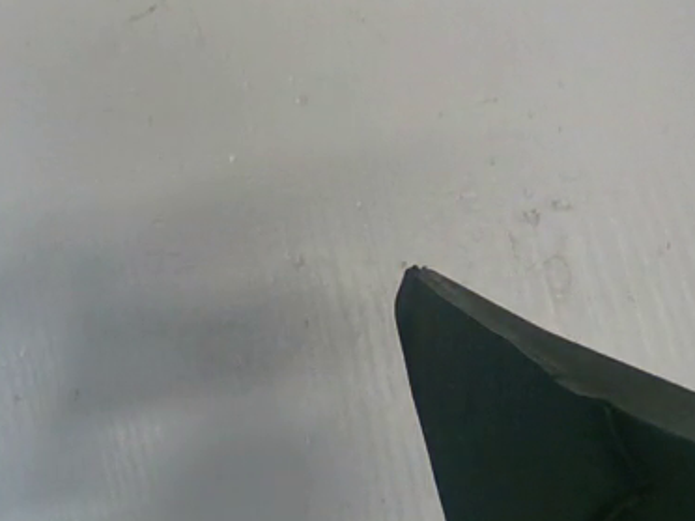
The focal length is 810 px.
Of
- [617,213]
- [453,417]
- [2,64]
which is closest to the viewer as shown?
[453,417]

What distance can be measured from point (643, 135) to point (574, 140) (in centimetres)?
2.0

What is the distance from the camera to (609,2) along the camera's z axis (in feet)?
0.853

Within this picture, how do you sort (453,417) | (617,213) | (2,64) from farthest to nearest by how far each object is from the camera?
(617,213)
(2,64)
(453,417)

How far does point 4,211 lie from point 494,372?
0.548ft

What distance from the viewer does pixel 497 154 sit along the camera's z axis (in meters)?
0.250

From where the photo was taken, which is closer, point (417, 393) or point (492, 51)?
point (417, 393)

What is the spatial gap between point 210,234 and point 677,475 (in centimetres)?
17.3

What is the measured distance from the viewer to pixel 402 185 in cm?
24.5

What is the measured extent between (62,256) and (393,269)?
9.7 cm

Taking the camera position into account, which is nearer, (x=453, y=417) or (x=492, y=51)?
(x=453, y=417)

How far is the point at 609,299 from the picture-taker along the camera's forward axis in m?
0.250

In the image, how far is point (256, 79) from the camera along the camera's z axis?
0.242 m

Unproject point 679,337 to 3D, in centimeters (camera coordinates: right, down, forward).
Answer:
(9.0, 2.1, 25.2)

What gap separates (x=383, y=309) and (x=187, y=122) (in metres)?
0.080

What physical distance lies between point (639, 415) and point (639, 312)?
0.167 metres

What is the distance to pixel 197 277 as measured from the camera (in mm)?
233

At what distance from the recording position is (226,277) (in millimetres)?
235

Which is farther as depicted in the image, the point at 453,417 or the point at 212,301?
the point at 212,301

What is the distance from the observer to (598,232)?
0.825 feet

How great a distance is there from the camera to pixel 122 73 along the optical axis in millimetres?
235

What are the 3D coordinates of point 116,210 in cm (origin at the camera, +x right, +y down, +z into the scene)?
(-6.9, -1.5, 23.1)

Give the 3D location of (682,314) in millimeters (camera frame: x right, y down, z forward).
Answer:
(92, 14, 252)
